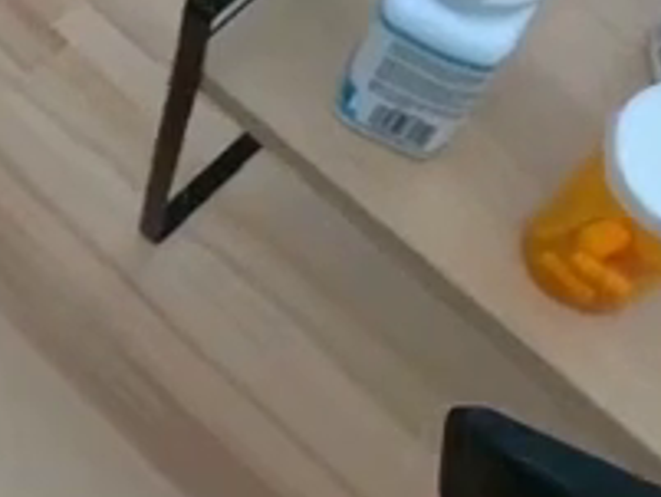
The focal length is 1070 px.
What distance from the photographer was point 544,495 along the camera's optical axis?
0.09 metres

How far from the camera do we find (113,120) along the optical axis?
495 millimetres

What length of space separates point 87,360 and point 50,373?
0.055ft

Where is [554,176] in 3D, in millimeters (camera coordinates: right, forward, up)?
(67, 358, 23)

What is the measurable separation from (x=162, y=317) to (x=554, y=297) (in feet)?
0.61

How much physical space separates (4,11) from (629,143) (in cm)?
33.0

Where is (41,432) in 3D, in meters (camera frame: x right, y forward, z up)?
(-0.122, 0.433, -0.078)

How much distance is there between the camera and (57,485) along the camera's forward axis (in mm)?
426

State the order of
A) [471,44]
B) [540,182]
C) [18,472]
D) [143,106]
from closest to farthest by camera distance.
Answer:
[471,44] < [540,182] < [18,472] < [143,106]

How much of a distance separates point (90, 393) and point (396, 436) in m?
0.13

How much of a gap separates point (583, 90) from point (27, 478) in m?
0.26

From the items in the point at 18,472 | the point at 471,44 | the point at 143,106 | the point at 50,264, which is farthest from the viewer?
the point at 143,106

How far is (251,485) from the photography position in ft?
1.46

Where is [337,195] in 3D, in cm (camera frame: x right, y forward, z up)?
(0.0, 34.2, 1.6)

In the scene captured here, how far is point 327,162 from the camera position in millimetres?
341

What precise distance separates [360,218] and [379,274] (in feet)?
0.51

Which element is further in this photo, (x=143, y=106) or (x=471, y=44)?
(x=143, y=106)

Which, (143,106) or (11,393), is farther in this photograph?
(143,106)

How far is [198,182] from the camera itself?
19.30 inches

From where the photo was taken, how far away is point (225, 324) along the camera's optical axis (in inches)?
18.50

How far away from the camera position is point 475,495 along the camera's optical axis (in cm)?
10.3

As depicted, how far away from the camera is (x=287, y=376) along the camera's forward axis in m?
0.47

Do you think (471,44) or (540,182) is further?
(540,182)
